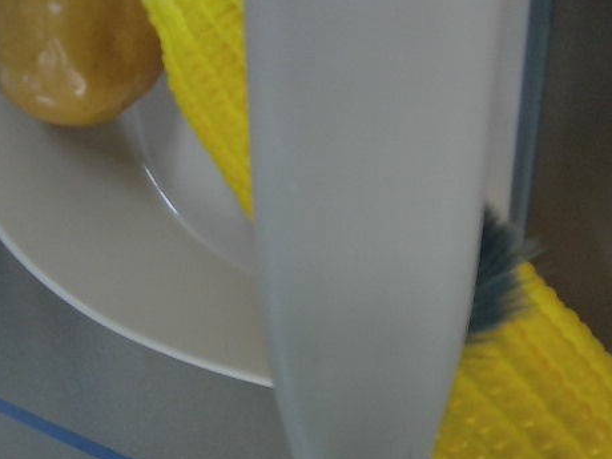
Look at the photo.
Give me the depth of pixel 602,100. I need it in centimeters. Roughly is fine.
15 cm
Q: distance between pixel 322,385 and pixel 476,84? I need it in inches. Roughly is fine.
2 in
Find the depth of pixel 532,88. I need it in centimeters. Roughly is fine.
16 cm
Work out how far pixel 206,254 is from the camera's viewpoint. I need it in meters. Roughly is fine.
0.23 m
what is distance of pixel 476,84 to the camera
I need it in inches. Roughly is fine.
4 in
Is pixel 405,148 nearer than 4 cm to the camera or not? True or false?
False
